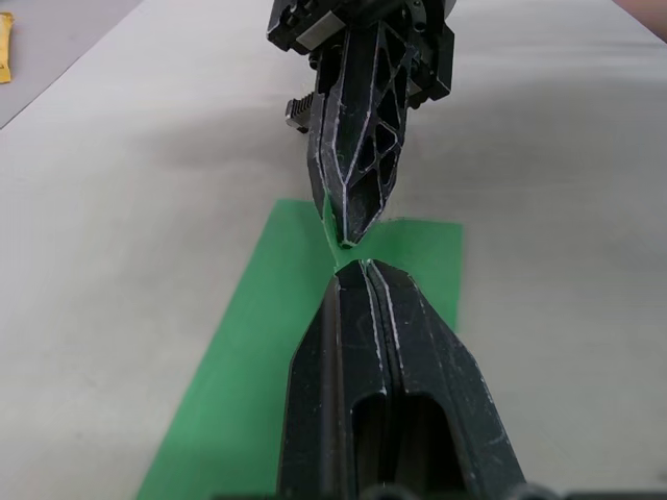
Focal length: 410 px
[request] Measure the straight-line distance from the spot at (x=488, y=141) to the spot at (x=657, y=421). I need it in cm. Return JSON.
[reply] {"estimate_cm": 13.4}
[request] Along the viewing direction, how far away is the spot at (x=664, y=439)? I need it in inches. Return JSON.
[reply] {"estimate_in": 4.0}
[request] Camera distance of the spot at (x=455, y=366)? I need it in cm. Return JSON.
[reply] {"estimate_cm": 6.3}
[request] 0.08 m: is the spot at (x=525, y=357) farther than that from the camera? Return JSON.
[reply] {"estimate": true}
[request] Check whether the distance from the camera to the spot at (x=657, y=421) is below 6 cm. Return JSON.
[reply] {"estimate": false}
